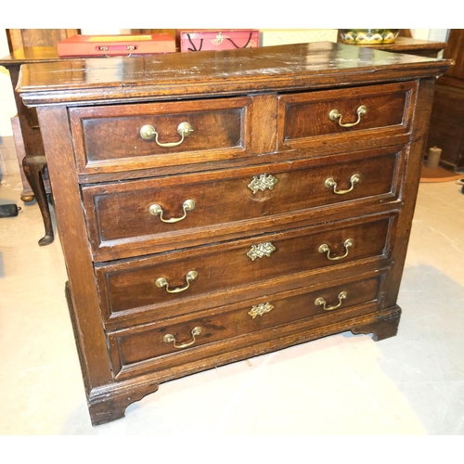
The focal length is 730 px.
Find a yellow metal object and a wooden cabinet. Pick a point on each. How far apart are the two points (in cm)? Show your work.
Yellow metal object: pixel (154, 135), depth ≈ 157.6 cm
Wooden cabinet: pixel (230, 202), depth ≈ 172.3 cm
Difference in the image plane ≈ 21.7 cm
Depth difference = 172.3 - 157.6 = 14.7 cm
Distance = sqrt(difference in the image plane^2 + depth difference^2) = sqrt(21.7^2 + 14.7^2) = 26.2 cm
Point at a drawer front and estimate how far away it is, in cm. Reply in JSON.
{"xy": [227, 199], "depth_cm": 171.7}
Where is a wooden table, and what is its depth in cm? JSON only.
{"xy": [410, 46], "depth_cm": 263.2}
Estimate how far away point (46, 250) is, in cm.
256.9
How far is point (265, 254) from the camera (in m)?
1.829
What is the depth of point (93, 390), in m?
1.796
